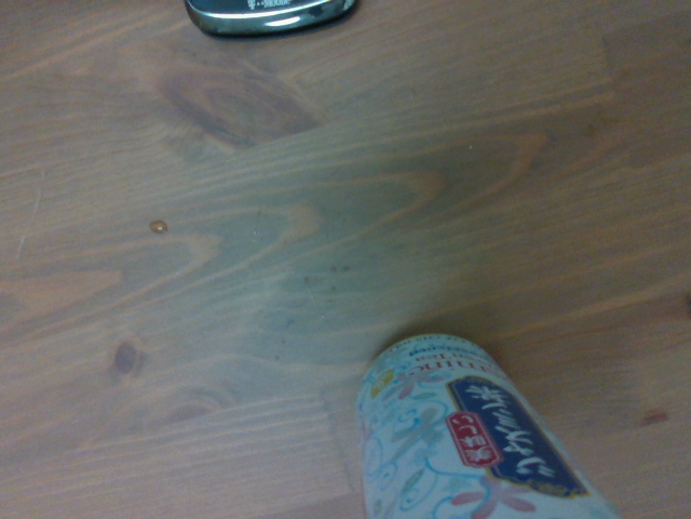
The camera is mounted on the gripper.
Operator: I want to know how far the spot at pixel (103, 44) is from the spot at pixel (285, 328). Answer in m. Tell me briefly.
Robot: Somewhere around 0.120 m.
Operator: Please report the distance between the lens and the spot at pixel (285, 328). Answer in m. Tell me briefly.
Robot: 0.245 m.
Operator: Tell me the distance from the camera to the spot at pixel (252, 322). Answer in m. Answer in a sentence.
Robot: It's 0.246 m away.
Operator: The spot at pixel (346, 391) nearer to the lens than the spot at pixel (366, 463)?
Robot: No
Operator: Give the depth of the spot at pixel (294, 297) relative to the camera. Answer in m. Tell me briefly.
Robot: Somewhere near 0.243 m.
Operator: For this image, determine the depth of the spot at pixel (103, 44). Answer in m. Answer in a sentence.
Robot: I'd estimate 0.234 m.
